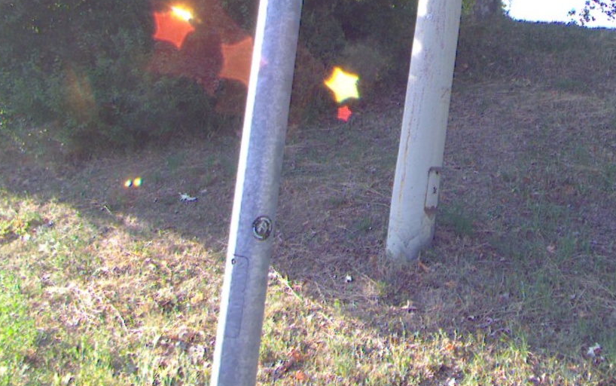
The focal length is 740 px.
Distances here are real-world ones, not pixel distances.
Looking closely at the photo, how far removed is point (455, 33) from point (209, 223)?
276 centimetres

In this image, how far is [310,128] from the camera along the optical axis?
9.59 metres

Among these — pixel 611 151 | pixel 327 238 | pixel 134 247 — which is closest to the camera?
pixel 327 238

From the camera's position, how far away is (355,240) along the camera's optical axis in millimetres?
6034

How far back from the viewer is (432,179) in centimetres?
557

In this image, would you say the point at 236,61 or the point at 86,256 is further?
the point at 236,61

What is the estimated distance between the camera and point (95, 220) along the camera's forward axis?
7.47 meters

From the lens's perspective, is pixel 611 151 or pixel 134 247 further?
pixel 611 151

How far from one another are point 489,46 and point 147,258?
306 inches

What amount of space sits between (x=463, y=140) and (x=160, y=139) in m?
3.66

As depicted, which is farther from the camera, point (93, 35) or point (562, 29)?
point (562, 29)

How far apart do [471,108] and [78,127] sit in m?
4.72

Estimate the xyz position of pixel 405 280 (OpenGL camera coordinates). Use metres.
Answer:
(0.72, -0.61, -5.43)

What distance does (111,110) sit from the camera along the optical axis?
9.42 metres

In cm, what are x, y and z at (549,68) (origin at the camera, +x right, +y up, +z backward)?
(371, 184, -1098)

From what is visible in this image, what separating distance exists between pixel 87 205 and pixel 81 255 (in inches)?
47.5

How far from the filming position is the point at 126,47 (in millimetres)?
8758

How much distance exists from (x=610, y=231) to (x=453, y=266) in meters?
1.48

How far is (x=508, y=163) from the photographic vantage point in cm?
763

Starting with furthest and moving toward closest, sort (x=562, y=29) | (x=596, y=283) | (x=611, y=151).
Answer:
(x=562, y=29), (x=611, y=151), (x=596, y=283)

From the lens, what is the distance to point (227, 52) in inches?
364

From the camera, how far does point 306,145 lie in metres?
8.86

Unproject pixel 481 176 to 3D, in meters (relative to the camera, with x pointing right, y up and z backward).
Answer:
(1.71, 0.15, -7.17)
